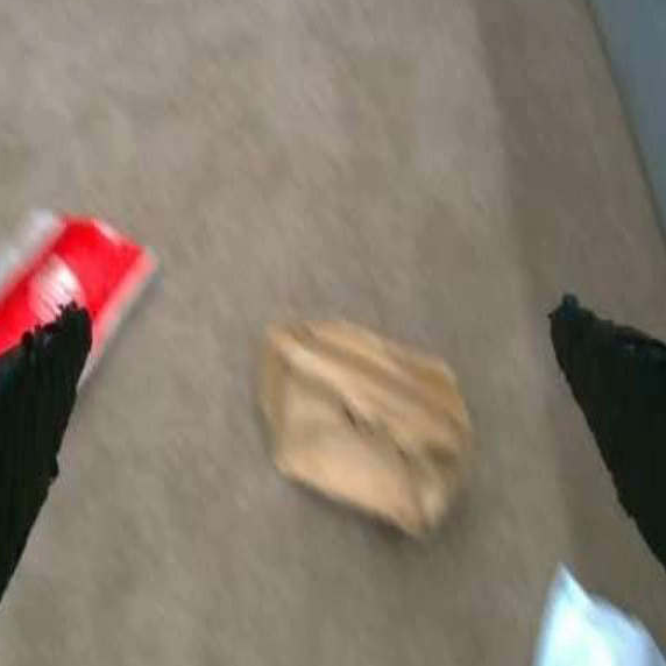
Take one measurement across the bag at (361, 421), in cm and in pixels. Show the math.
Actual size ≈ 15.9 cm
Edges: (258, 378), (463, 463)
Size in pixels = √((463 - 258)² + (463 - 378)²) = 222 px
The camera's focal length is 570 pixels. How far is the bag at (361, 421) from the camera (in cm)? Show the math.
Distance from the camera = focal length · actual size / size in pixels = 570 · 15.9 / 222 = 40.8 cm
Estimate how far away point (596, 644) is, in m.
0.35
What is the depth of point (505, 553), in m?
0.41
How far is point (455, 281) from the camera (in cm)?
50.1
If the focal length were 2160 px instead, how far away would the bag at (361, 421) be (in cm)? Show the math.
Distance from the camera = focal length · actual size / size in pixels = 2160 · 15.9 / 222 = 154.7 cm
